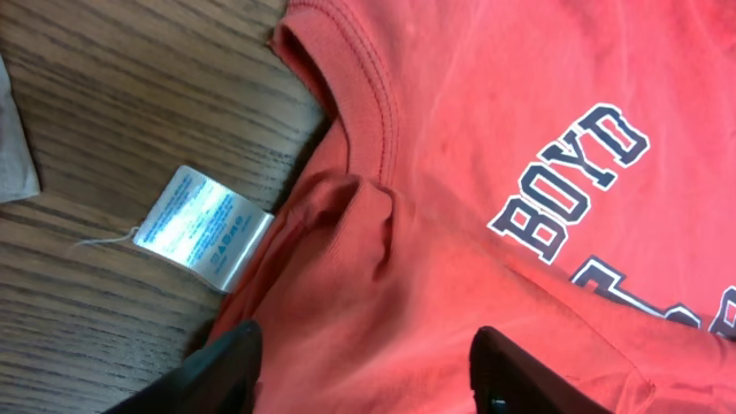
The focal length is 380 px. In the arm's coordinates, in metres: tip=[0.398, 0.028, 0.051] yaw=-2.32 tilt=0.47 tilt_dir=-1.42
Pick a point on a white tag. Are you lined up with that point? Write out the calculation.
White tag: pixel (201, 224)
Spot straight below the gripper: (331, 291)
Error right in the picture ≈ -0.044 m
Error up in the picture ≈ 0.024 m
Picture right, in the arm's axes = (cos(yaw), sin(yaw)) = (cos(-2.32), sin(-2.32)) = (-0.681, -0.732)
Picture up, in the arm's axes = (-sin(yaw), cos(yaw)) = (0.732, -0.681)
Move = error right · picture right + error up · picture up = -0.044 · (-0.681, -0.732) + 0.024 · (0.732, -0.681) = (0.048, 0.016) m
Goal = tip + move = (0.398, 0.028) + (0.048, 0.016) = (0.446, 0.044) m
Length of the move = √(0.048² + 0.016²) = 0.051 m
Lined up (within 0.02 m)? 0.051 ≥ 0.02, so no
